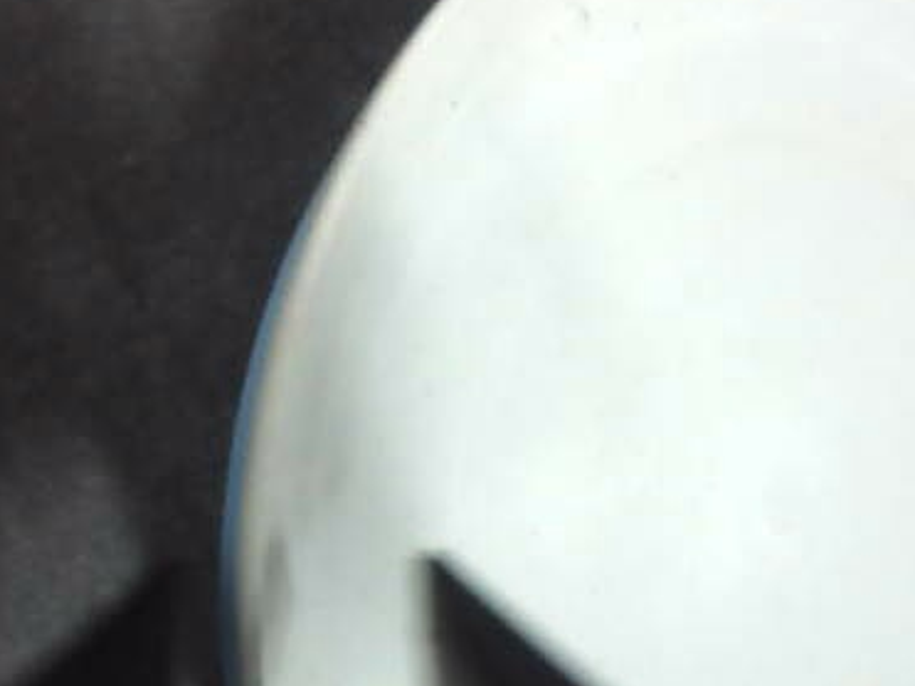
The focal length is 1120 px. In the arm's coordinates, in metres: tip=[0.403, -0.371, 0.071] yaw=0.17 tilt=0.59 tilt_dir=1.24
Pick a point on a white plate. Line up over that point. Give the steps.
White plate: at (674, 317)
Where the gripper would land: (286, 581)
Error right in the picture ≈ 0.067 m
Error up in the picture ≈ 0.037 m
Picture right, in the arm's axes = (cos(yaw), sin(yaw)) = (cos(0.17), sin(0.17)) = (0.986, 0.169)
Picture up, in the arm's axes = (-sin(yaw), cos(yaw)) = (-0.169, 0.986)
Move = error right × picture right + error up × picture up = 0.067 × (0.986, 0.169) + 0.037 × (-0.169, 0.986) = (0.060, 0.048) m
Target = tip + move = (0.403, -0.371) + (0.060, 0.048) = (0.463, -0.323) m
Length of the move = √(0.060² + 0.048²) = 0.077 m
Lined up already (within 0.02 m)? 0.077 ≥ 0.02, so no
